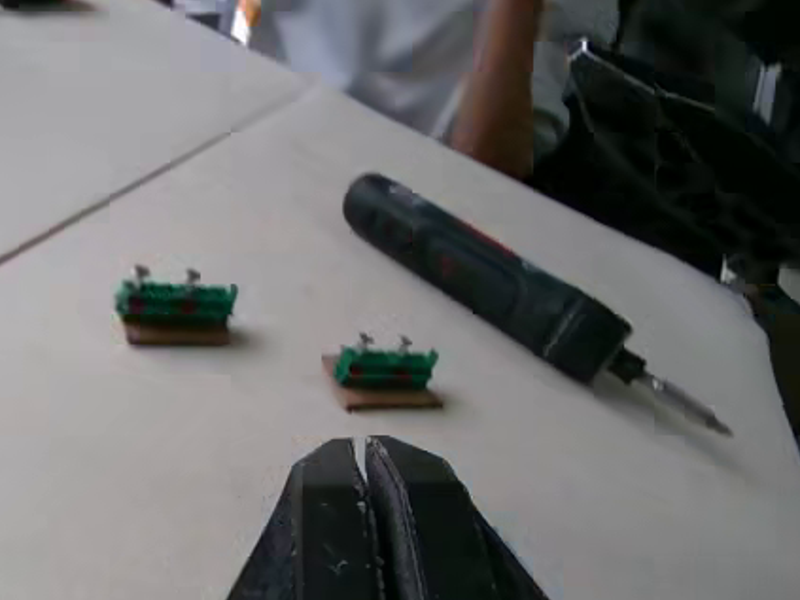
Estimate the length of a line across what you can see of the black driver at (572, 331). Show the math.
Real size ≈ 23.2 cm
Endpoints: (344, 195), (725, 423)
Size in the image = √((725 − 344)² + (423 − 195)²) = 444 px
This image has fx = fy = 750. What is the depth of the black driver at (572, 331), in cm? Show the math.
Distance from the camera = focal length × real size ÷ size in the image = 750 × 23.2 ÷ 444 = 39.2 cm
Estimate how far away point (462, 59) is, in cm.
77.6
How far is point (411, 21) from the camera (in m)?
0.768
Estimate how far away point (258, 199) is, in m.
0.416
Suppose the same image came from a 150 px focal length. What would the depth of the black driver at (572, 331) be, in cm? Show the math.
Distance from the camera = focal length × real size ÷ size in the image = 150 × 23.2 ÷ 444 = 7.8 cm
